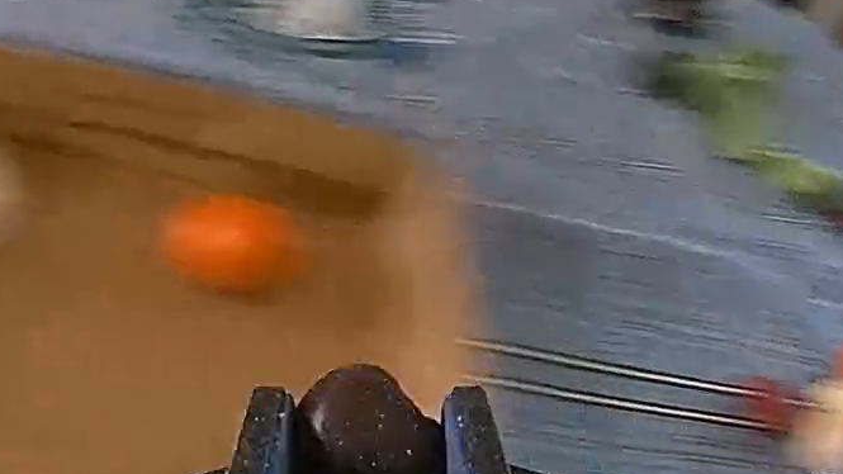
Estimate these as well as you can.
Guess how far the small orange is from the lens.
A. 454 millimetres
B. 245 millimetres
B. 245 millimetres
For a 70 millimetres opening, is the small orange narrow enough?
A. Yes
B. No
A. Yes
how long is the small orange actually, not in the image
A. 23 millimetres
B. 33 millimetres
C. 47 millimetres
C. 47 millimetres
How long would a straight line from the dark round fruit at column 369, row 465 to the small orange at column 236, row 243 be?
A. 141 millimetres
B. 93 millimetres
A. 141 millimetres
